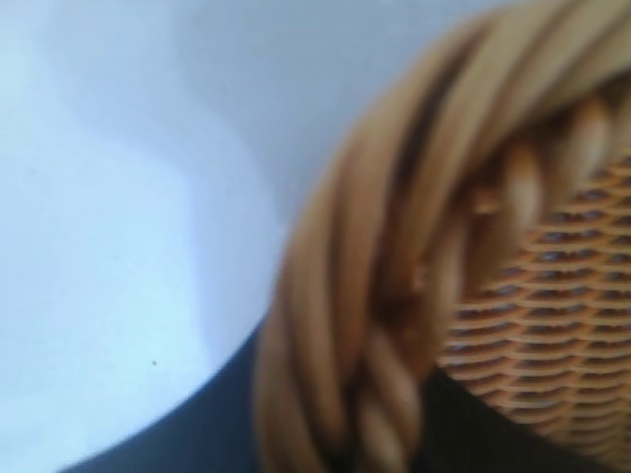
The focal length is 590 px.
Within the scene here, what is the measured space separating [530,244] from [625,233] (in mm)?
28

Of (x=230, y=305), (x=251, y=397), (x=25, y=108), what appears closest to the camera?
(x=251, y=397)

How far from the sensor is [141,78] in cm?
12.7

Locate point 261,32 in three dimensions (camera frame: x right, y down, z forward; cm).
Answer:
(-1.2, -4.4, 12.8)

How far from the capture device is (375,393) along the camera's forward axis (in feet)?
0.278

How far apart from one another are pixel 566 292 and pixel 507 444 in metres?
0.107

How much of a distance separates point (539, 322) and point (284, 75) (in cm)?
9.6

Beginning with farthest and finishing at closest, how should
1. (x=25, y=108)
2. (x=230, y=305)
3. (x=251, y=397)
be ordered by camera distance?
(x=230, y=305)
(x=25, y=108)
(x=251, y=397)

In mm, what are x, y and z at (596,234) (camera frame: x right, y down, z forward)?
(74, -1, 156)

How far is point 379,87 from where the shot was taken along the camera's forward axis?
137mm

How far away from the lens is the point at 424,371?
0.088 meters

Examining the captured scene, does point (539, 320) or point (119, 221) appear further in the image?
point (539, 320)

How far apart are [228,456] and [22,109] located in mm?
94

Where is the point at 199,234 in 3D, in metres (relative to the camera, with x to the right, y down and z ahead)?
(-0.028, -0.001, 0.143)

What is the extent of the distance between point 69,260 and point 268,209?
47 millimetres

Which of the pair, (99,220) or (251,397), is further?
(99,220)

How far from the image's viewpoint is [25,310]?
142mm

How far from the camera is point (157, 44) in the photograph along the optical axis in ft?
0.409

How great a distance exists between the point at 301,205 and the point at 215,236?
0.022m

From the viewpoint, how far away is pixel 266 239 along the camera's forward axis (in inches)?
5.77

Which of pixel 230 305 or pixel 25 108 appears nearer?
pixel 25 108

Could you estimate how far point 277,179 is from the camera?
0.463ft

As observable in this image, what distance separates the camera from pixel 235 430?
7.1cm
